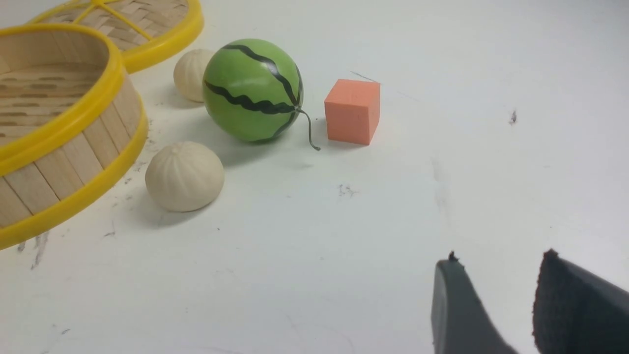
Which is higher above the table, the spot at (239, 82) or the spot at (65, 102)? the spot at (239, 82)
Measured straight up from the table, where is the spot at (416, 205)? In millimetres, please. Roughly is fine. about 0 mm
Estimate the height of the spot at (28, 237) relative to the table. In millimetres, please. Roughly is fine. about 0 mm
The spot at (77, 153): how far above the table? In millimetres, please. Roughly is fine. about 41 mm
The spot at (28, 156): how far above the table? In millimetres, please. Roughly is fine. about 58 mm
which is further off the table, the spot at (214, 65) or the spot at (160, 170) the spot at (214, 65)
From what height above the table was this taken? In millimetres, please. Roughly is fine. about 221 mm
